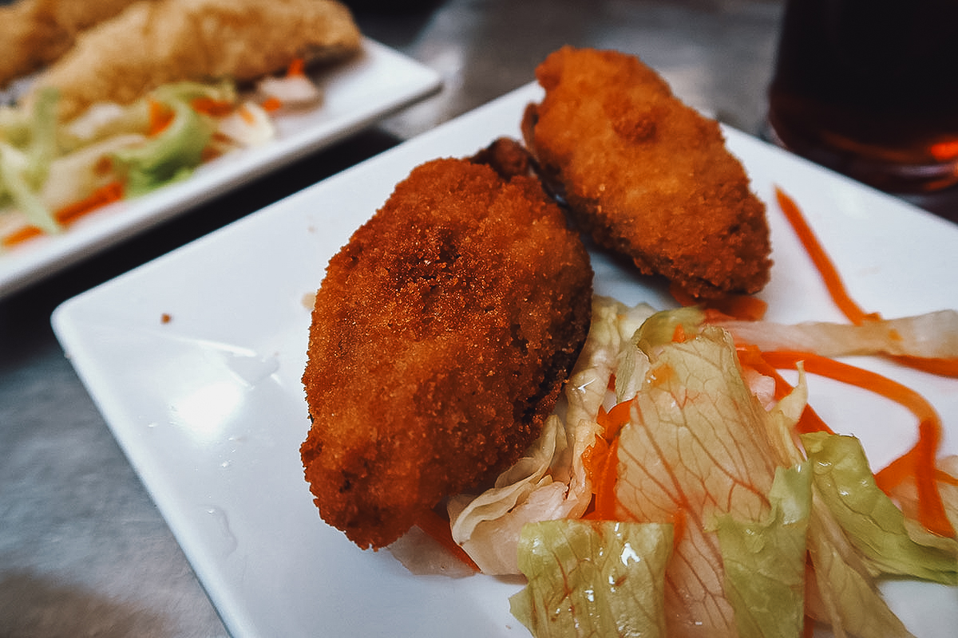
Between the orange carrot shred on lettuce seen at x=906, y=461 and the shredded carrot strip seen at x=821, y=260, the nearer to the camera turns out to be the orange carrot shred on lettuce.
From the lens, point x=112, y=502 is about 174 mm away.
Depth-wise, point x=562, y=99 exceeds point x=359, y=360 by 50 mm.
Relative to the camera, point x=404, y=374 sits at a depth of 146 mm.
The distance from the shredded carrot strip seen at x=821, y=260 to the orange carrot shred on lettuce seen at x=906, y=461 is 54 mm.
